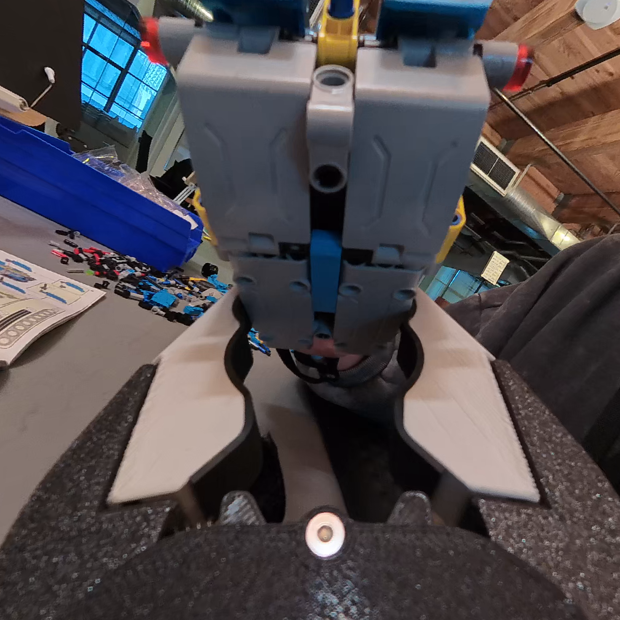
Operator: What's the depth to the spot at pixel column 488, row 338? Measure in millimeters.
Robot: 381 mm.
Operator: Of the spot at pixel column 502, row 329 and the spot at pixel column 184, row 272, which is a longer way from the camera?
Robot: The spot at pixel column 184, row 272.
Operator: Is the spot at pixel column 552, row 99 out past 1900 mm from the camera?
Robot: Yes.
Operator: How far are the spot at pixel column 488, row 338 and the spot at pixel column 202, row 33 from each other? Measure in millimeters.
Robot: 398 mm.
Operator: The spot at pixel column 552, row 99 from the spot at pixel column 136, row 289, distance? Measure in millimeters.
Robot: 4393 mm.
